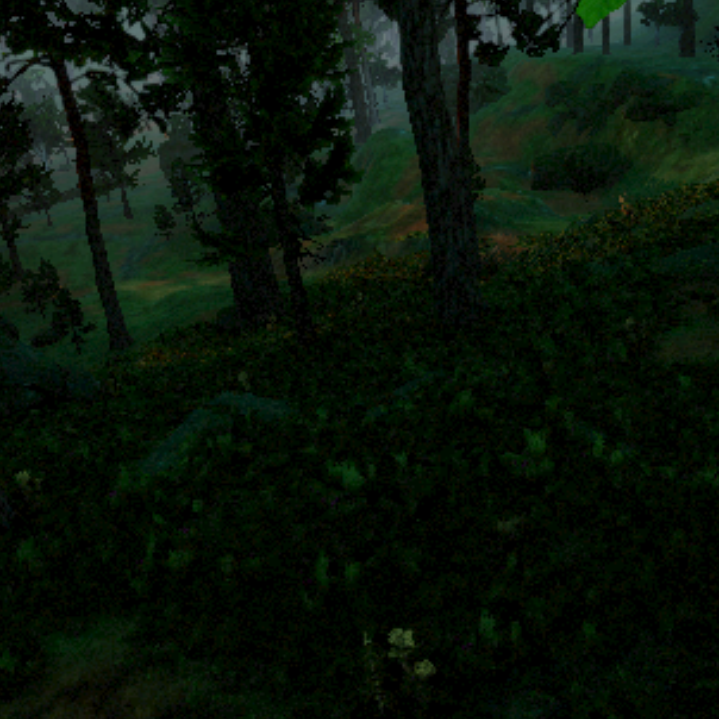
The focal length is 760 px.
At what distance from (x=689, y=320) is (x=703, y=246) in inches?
143

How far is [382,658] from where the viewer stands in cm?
570

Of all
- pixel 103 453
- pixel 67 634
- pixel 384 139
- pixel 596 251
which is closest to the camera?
pixel 67 634

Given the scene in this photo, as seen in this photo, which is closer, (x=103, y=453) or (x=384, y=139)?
(x=103, y=453)

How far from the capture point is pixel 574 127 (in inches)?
2273

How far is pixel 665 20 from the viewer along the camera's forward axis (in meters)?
66.6

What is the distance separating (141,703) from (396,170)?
58130 millimetres

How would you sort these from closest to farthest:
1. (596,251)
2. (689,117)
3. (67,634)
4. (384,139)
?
1. (67,634)
2. (596,251)
3. (689,117)
4. (384,139)

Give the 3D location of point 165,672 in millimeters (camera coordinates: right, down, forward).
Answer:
(-1580, 2558, 7270)

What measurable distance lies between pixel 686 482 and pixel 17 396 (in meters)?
16.6

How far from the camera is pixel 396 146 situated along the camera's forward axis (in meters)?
64.5

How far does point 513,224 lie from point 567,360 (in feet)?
89.7

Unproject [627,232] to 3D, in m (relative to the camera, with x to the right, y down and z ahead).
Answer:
(8.79, -4.18, 23.75)

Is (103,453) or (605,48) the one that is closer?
(103,453)

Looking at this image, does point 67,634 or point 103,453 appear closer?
point 67,634

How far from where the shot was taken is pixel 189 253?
2569 inches

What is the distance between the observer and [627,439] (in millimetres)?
10521

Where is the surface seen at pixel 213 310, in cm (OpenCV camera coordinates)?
(-726, -277, 4005)

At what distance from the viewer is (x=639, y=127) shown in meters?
51.3

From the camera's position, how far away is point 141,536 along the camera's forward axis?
9.18 m

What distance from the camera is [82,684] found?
7.48 meters

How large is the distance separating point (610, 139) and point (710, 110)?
807 centimetres

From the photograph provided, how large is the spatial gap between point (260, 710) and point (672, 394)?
8006 mm
